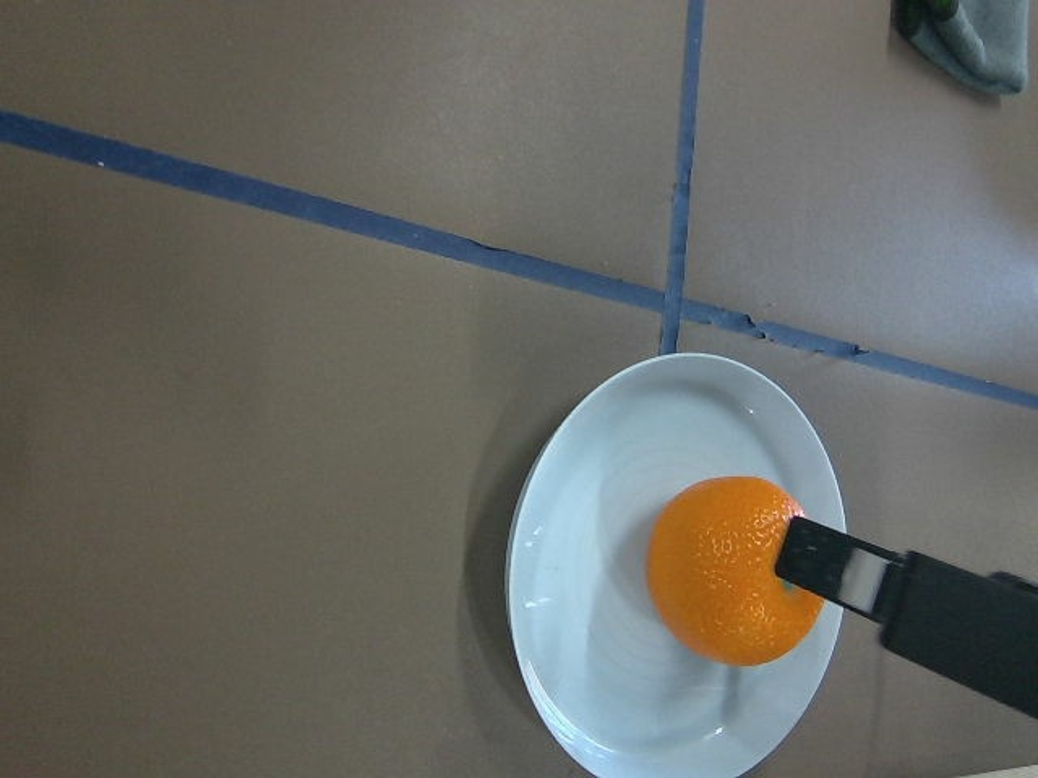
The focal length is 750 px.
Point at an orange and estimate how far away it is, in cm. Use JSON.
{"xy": [719, 592], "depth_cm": 29.7}
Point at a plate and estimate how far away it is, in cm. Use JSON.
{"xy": [636, 705], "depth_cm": 32.9}
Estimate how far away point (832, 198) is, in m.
0.41
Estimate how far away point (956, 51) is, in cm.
44.7
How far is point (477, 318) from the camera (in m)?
0.30
